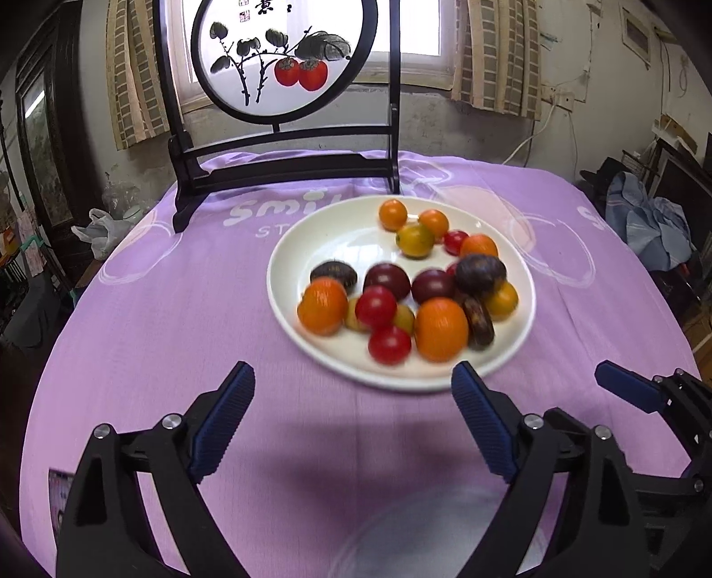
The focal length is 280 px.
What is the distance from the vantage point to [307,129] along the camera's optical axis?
0.340 m

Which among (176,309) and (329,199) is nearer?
(176,309)

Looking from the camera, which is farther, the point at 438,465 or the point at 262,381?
the point at 262,381

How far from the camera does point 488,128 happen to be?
0.844 m

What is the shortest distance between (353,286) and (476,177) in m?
0.339

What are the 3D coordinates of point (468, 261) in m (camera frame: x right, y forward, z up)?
(0.090, 0.207, 0.022)

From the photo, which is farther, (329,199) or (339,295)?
(329,199)

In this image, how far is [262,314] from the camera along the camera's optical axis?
247mm

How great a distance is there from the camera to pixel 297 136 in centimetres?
34.6

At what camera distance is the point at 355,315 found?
7.73 inches

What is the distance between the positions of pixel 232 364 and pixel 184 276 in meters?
0.148

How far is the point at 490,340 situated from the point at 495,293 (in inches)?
1.62

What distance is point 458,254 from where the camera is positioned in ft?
0.936

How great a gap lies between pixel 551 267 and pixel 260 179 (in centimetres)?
43.4

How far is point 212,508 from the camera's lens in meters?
0.126

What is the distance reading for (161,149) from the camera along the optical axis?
2.758ft

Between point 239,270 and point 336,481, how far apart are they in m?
0.235

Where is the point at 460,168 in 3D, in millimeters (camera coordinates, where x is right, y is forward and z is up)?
(193, 449, 223)

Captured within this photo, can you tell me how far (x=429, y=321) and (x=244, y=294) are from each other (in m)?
0.182

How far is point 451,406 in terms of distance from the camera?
0.184 m

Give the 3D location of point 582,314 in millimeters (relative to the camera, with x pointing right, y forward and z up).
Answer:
(253, 229, -27)

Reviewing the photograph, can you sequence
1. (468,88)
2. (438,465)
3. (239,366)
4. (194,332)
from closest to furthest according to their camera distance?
(239,366) < (438,465) < (194,332) < (468,88)

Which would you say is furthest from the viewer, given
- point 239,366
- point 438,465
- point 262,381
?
point 262,381
